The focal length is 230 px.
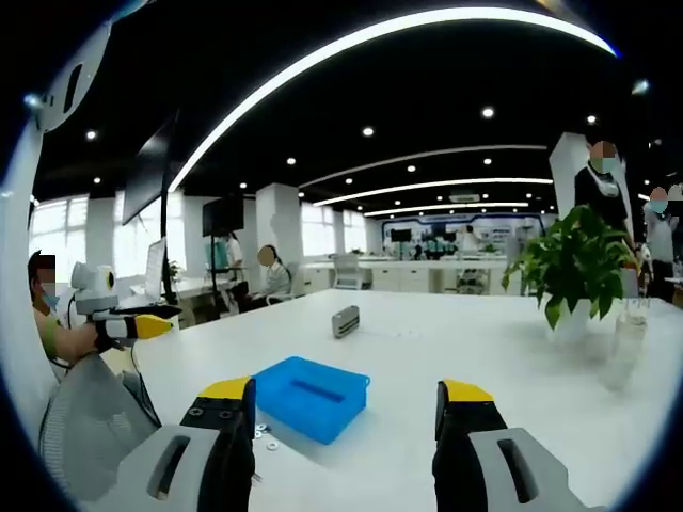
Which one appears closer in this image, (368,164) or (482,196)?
(368,164)

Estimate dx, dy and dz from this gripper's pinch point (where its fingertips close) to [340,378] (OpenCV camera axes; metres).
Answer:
(-0.009, 0.106, 0.213)

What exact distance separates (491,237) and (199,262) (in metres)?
6.276

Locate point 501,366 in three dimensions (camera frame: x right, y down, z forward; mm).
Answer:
(325, 190, 356)

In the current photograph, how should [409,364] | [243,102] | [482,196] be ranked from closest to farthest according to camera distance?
[409,364] < [243,102] < [482,196]

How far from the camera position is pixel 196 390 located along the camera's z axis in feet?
1.077

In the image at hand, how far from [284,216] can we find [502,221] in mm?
4783

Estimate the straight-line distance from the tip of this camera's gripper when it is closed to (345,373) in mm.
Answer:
230

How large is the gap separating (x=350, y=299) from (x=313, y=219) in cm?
439.1

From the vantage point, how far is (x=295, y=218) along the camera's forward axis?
176.09 inches

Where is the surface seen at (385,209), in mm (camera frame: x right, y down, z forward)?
(1032, -1604, 5354)

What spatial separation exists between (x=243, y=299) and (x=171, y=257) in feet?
7.873

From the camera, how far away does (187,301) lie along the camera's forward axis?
2.459 meters

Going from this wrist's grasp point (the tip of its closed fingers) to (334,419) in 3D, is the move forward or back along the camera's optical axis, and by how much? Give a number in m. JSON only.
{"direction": "forward", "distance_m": 0.112}

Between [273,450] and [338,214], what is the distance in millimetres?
5573

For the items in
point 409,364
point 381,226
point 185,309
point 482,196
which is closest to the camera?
point 409,364

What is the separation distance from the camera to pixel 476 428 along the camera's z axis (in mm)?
78

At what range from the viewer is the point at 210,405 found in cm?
9.7

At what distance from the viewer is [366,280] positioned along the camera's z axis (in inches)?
129.29

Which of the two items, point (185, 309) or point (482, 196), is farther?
point (482, 196)

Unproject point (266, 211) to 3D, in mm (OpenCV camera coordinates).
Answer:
(-1545, -1247, 4178)

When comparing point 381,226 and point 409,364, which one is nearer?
point 409,364

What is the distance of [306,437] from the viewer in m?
0.246

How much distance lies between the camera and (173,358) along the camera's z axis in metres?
0.441

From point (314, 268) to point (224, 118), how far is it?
2642 millimetres

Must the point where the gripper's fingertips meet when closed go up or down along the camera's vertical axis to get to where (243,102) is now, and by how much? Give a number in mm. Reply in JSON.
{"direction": "up", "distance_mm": 1603}

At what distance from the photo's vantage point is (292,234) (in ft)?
14.578
